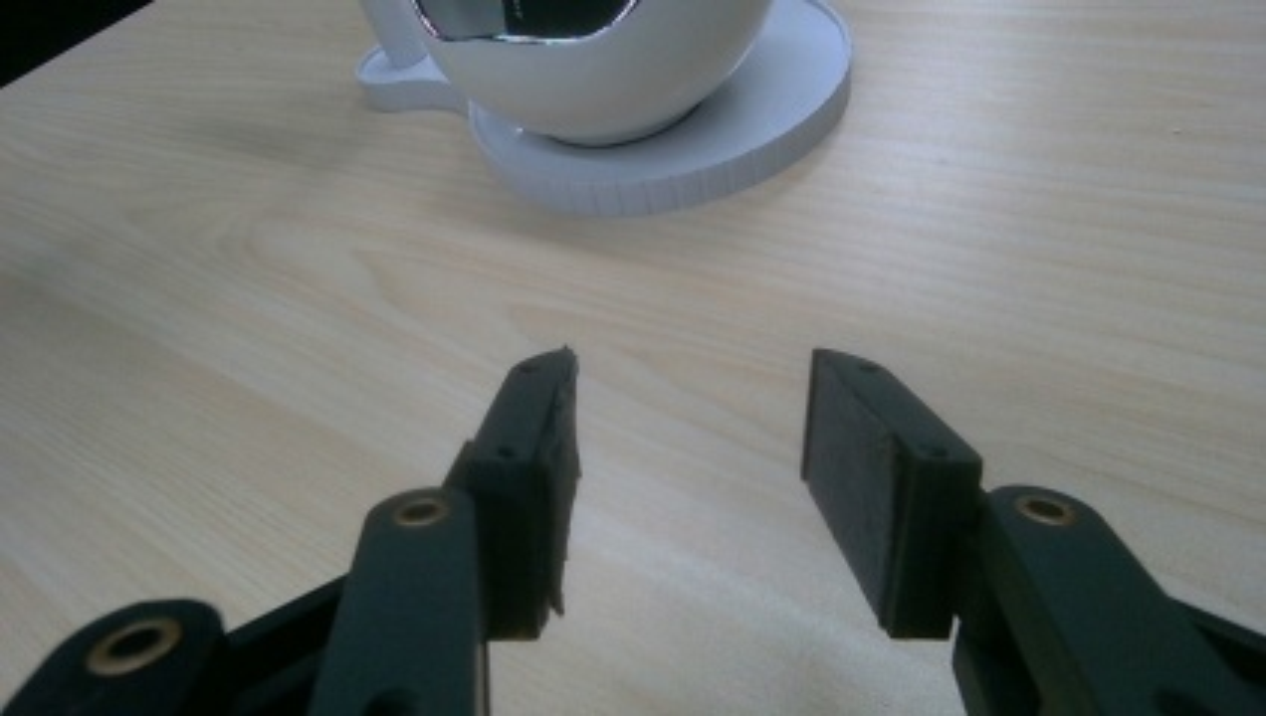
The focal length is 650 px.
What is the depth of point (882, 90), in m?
0.26
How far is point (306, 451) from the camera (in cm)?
21.3
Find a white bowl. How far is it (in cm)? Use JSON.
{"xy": [598, 85], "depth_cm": 20.5}
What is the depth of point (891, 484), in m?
0.07
